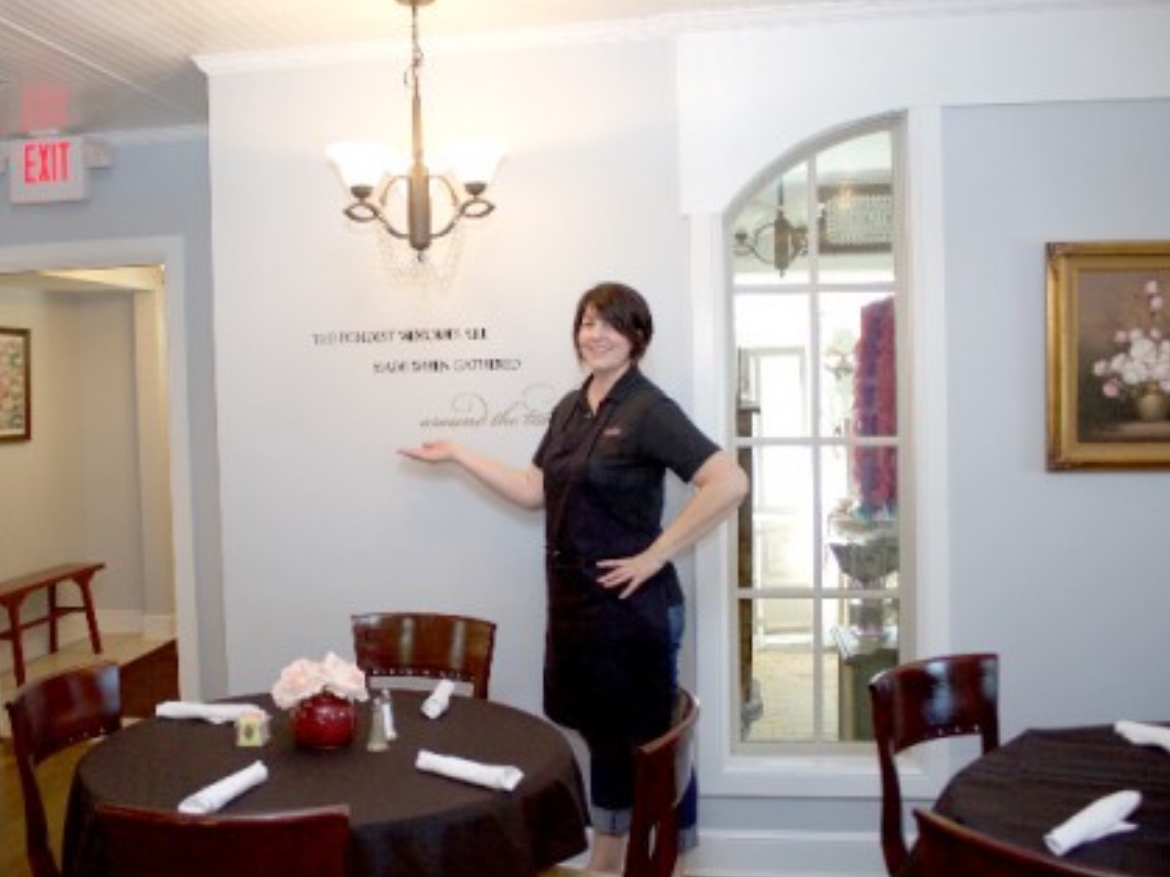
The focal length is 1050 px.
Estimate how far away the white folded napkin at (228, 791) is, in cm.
182.7
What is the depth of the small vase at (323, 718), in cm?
209.8
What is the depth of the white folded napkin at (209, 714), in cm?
230.0
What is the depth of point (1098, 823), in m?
1.607
